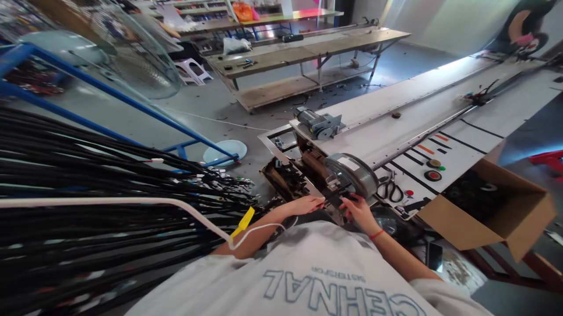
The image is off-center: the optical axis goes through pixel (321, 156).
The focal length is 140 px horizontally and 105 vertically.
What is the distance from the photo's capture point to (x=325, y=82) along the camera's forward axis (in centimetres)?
229.7

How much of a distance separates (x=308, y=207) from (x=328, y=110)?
28.76 inches

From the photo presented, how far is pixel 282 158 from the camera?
0.668m

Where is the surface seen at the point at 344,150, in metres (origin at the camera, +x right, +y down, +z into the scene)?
(0.108, -0.039, 0.664)

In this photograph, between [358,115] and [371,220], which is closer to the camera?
[371,220]

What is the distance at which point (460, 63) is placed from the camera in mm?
1177

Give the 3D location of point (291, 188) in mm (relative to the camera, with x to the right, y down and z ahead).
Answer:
(-228, 319, 1050)

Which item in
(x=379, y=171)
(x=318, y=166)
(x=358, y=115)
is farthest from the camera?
(x=318, y=166)

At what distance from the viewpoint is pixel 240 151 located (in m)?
1.659

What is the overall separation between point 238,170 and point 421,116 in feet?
5.983

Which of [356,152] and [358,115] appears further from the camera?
[358,115]

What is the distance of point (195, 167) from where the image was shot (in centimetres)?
63.0

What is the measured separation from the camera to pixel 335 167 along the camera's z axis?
1.513 ft

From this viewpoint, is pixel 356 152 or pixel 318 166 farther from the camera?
pixel 318 166

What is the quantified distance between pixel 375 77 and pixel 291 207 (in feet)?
10.486

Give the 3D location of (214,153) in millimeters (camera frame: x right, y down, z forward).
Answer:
(-1364, -51, 1778)

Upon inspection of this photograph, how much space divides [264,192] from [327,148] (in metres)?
1.184

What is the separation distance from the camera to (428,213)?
671mm

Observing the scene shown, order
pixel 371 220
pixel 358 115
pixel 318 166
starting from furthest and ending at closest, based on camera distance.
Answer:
pixel 318 166 > pixel 358 115 > pixel 371 220

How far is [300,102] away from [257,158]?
1373 mm

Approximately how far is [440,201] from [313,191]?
600 millimetres

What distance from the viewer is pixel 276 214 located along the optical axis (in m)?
0.349

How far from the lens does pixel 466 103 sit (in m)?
0.901
